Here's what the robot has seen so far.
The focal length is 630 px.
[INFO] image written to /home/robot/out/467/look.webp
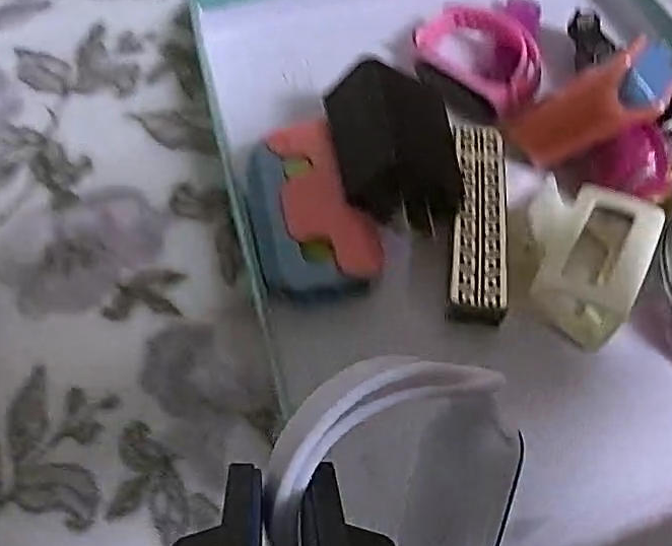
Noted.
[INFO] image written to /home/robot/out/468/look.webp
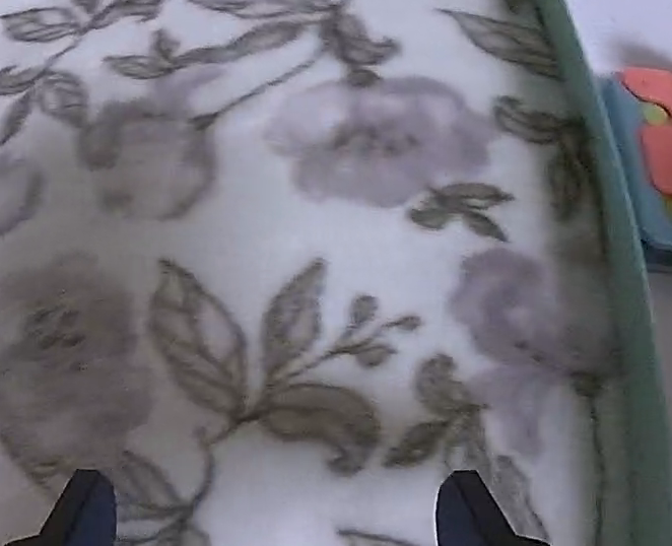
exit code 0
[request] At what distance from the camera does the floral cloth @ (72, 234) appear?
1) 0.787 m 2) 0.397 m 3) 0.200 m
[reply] 3)
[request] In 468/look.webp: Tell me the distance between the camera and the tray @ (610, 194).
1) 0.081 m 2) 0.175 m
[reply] 2)
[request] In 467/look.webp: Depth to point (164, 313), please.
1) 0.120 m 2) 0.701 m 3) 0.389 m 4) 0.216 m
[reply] 4)
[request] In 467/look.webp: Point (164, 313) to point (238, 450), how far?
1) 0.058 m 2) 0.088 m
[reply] 1)
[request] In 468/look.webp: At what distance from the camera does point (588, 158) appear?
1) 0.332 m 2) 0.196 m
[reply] 2)
